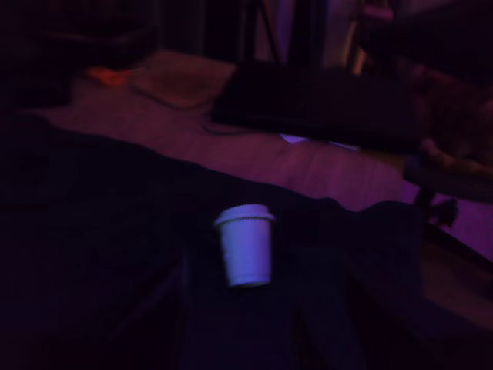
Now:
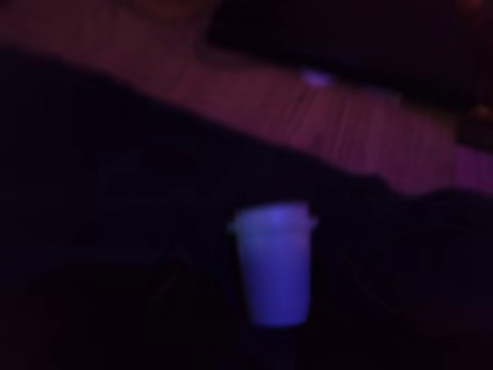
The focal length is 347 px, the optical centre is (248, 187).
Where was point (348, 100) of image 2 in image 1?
[316, 152]
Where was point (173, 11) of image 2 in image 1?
[187, 102]
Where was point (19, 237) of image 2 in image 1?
[81, 241]
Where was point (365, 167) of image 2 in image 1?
[326, 195]
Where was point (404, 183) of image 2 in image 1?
[357, 205]
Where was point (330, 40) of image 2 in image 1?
[301, 112]
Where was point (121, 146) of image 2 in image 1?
[148, 187]
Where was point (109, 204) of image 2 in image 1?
[139, 222]
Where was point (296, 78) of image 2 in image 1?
[277, 139]
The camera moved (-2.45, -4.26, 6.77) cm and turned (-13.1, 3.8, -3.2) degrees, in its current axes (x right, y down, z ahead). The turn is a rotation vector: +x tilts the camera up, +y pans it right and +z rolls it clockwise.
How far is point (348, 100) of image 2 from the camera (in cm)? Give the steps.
Same point in image 1: (316, 152)
Lens distortion: small
Corrected for the turn = (316, 152) rotated by (13.1, -3.8, 3.2) degrees = (299, 73)
Parallax in x = 299 − 348 = -49 px
Pixels from centre = 299 − 248 = 51 px
Depth = (focal length × move right − pixels from centre × move ahead) ÷ parallax = (347 × (-2.45) − 51 × 6.77) ÷ (-49) = (-850.15 − 345.27) ÷ (-49) = -1195.42 ÷ (-49) = 24.4 cm
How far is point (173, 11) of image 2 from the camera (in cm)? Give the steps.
Same point in image 1: (187, 102)
Lens distortion: small
Corrected for the turn = (187, 102) rotated by (13.1, -3.8, 3.2) degrees = (164, 5)
Parallax in x = 164 − 173 = -9 px, too small to triangulate
Depth ≈ 29.3 cm
